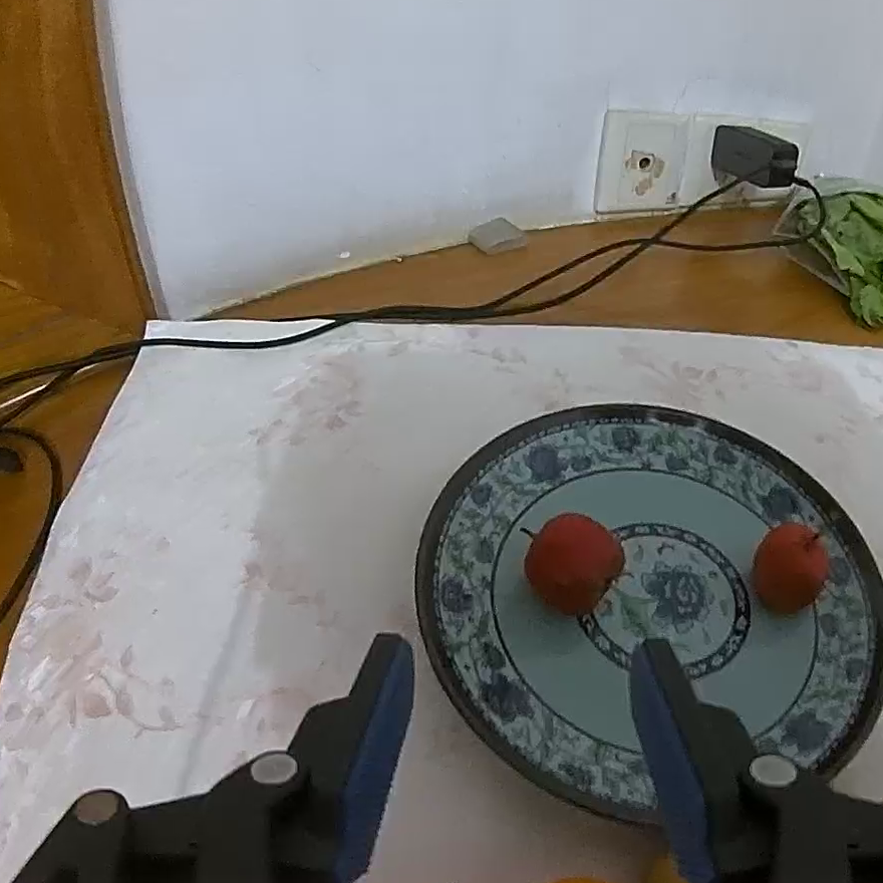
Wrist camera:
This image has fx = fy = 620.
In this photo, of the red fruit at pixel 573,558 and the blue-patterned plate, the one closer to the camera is the red fruit.
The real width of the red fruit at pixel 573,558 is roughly 1.2 in.
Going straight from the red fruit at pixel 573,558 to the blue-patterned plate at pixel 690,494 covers 3.2 in.
